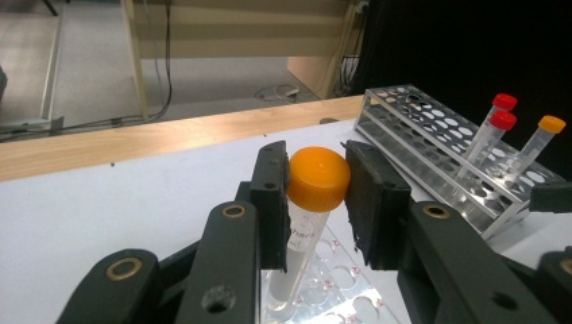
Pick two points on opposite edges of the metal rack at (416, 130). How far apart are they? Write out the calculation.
True size ≈ 23.8 cm
Edges: (361, 108), (523, 208)
Size in pixels = √((523 - 361)² + (208 - 108)²) = 190 px
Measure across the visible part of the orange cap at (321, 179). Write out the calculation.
True size ≈ 1.9 cm
Edges: (291, 177), (348, 182)
Size in pixels = √((348 - 291)² + (182 - 177)²) = 57 px
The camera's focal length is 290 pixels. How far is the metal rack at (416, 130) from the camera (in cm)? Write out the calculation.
Distance from the camera = focal length × true size / size in pixels = 290 × 23.8 / 190 = 36.3 cm
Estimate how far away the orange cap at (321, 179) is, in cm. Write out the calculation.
Distance from the camera = focal length × true size / size in pixels = 290 × 1.9 / 57 = 9.7 cm
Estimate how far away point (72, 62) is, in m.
1.93
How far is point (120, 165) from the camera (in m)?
0.33
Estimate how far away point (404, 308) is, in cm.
25.7
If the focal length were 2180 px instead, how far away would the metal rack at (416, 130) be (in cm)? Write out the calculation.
Distance from the camera = focal length × true size / size in pixels = 2180 × 23.8 / 190 = 273.1 cm
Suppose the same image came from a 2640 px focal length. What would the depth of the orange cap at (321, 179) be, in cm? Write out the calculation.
Distance from the camera = focal length × true size / size in pixels = 2640 × 1.9 / 57 = 88.0 cm
